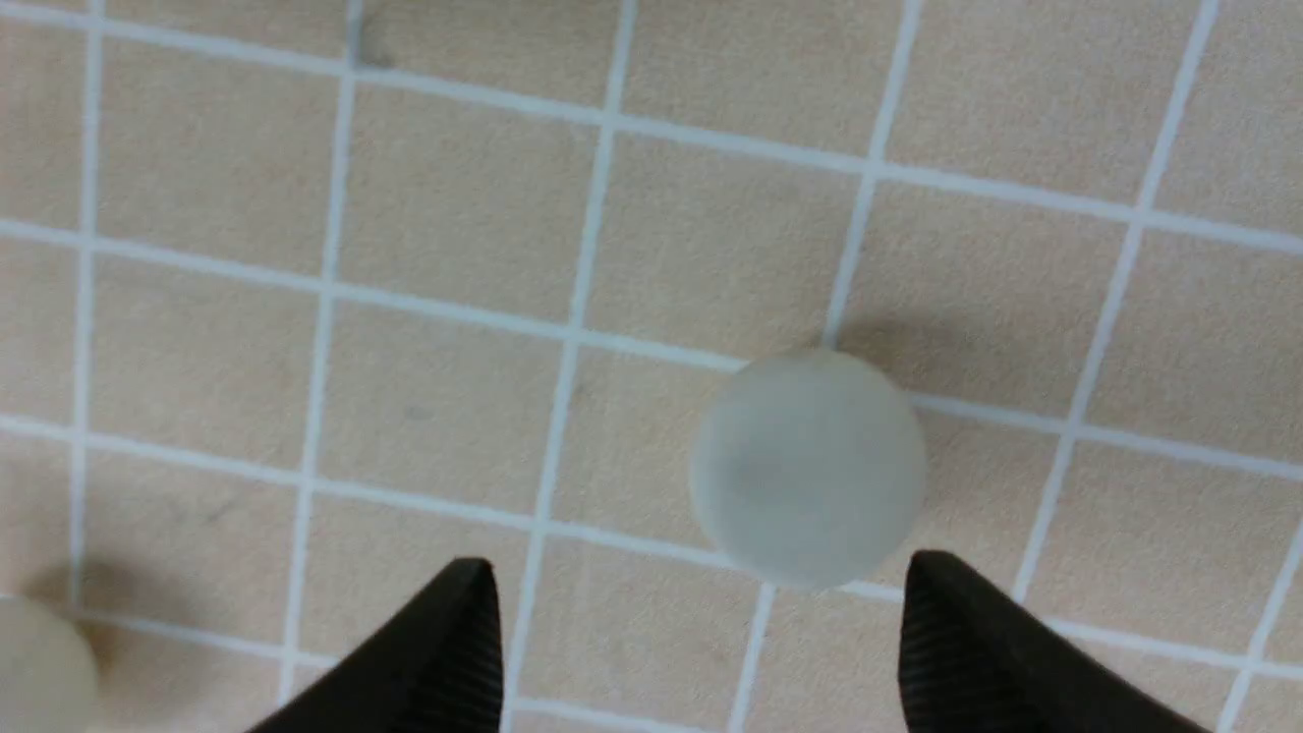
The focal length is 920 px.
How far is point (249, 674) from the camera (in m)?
0.20
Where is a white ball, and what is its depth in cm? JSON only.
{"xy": [807, 454], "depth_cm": 15.5}
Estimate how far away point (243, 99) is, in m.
0.17
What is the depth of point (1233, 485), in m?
0.17
